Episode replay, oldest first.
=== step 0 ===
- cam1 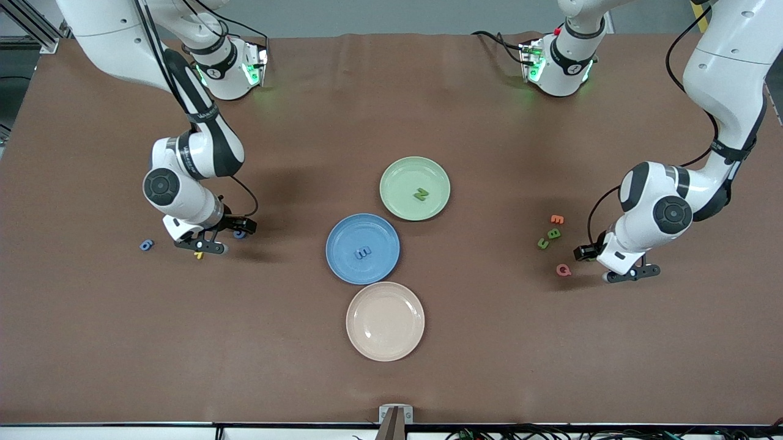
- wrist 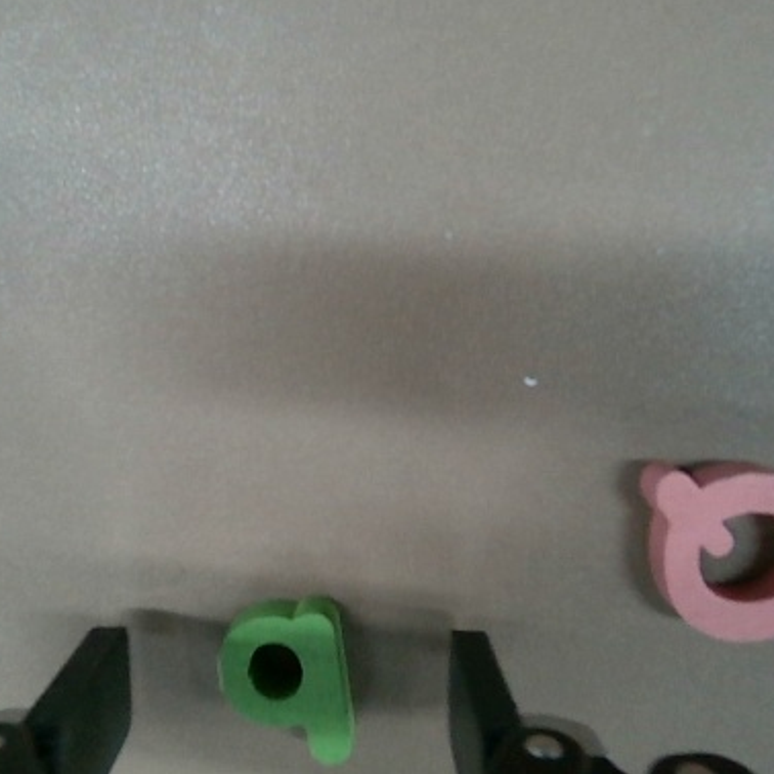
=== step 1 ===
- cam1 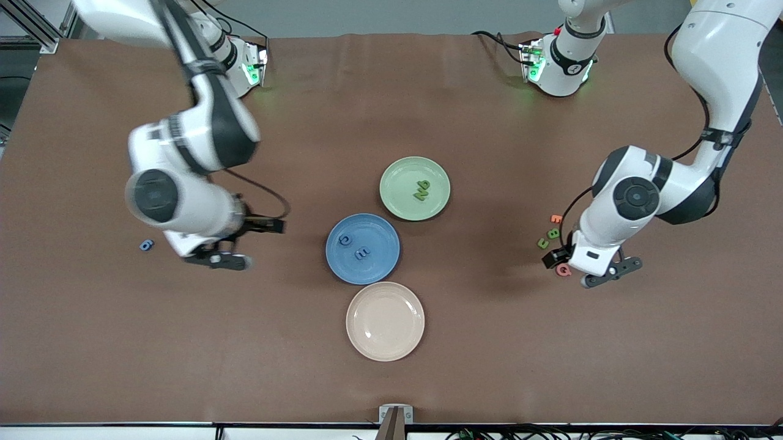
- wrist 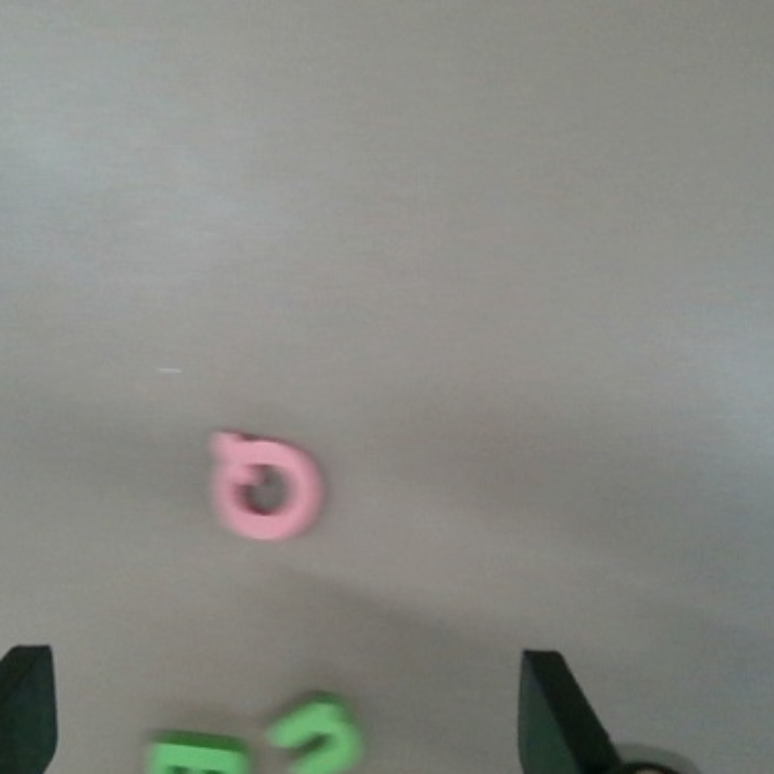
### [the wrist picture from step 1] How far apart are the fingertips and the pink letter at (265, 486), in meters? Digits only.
0.106

